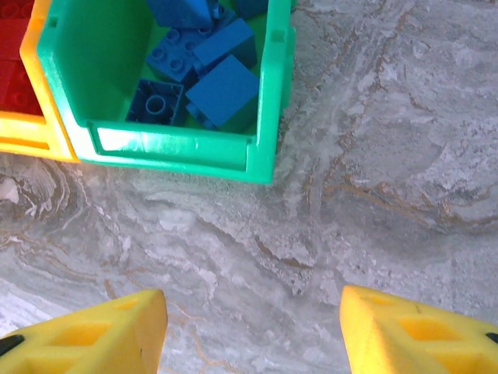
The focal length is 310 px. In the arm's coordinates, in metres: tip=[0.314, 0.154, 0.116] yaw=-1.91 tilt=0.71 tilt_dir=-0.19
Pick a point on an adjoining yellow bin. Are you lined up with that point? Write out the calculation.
Adjoining yellow bin: at (32, 126)
Going straight down, the gripper lands at: (272, 285)
Error right in the image ~ -0.138 m
Error up in the image ~ 0.093 m
Image right, in the arm's axes = (cos(yaw), sin(yaw)) = (cos(-1.91), sin(-1.91)) = (-0.333, -0.943)
Image up, in the arm's axes = (-sin(yaw), cos(yaw)) = (0.943, -0.333)
Move = error right * image right + error up * image up = -0.138 * (-0.333, -0.943) + 0.093 * (0.943, -0.333) = (0.134, 0.099) m
New position = tip + move = (0.314, 0.154) + (0.134, 0.099) = (0.448, 0.253) m
Length of the move = sqrt(0.134**2 + 0.099**2) = 0.167 m
Lined up (within 0.02 m)? 0.167 >= 0.02, so no
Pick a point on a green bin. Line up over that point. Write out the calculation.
Green bin: at (96, 44)
Going straight down, the gripper lands at: (272, 285)
Error right in the image ~ -0.095 m
Error up in the image ~ 0.136 m
Image right, in the arm's axes = (cos(yaw), sin(yaw)) = (cos(-1.91), sin(-1.91)) = (-0.333, -0.943)
Image up, in the arm's axes = (-sin(yaw), cos(yaw)) = (0.943, -0.333)
Move = error right * image right + error up * image up = -0.095 * (-0.333, -0.943) + 0.136 * (0.943, -0.333) = (0.160, 0.044) m
New position = tip + move = (0.314, 0.154) + (0.160, 0.044) = (0.474, 0.198) m
Length of the move = sqrt(0.160**2 + 0.044**2) = 0.166 m
Lined up to begin with (within 0.02 m)? 0.166 >= 0.02, so no
